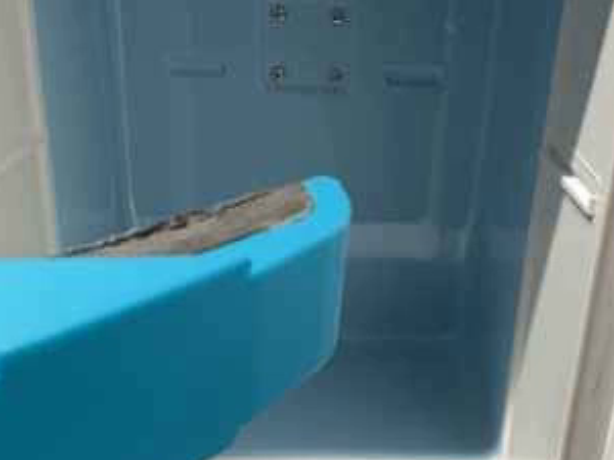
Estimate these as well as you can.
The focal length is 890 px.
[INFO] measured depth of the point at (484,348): 476 millimeters
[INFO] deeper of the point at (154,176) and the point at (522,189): the point at (154,176)
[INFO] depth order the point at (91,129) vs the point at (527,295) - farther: the point at (91,129)
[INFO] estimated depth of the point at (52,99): 400 millimeters
